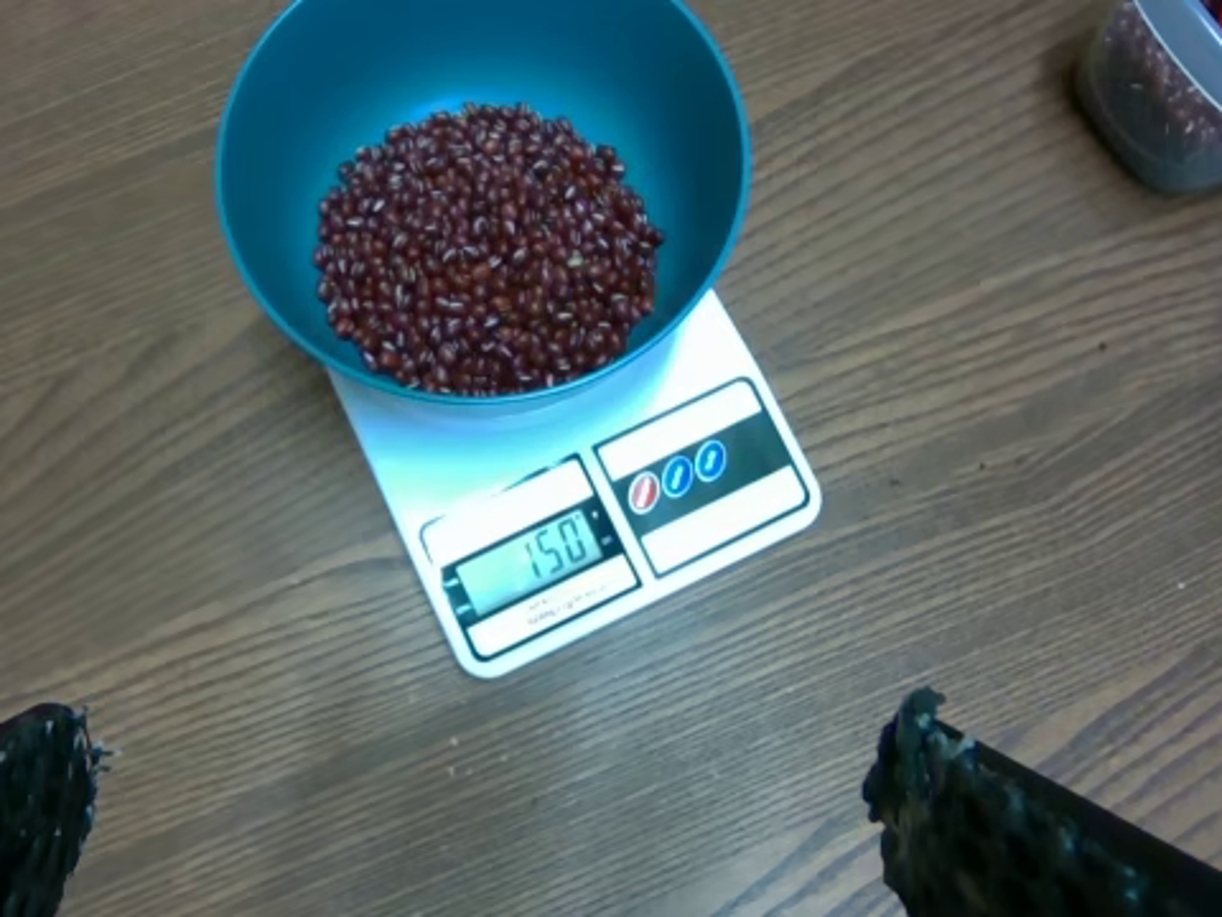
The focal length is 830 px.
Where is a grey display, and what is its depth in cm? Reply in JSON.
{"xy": [538, 554], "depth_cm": 31.2}
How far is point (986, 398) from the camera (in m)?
0.34
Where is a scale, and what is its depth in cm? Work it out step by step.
Location: (436, 477)
Edges: (401, 534), (754, 363)
Apparent span = √((754 − 401)² + (534 − 363)²) = 392 px
Physical span ≈ 15.2 cm
Distance = focal length × physical span / apparent span = 830 × 15.2 / 392 = 32.2 cm
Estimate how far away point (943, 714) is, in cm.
30.9
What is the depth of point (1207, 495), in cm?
32.6
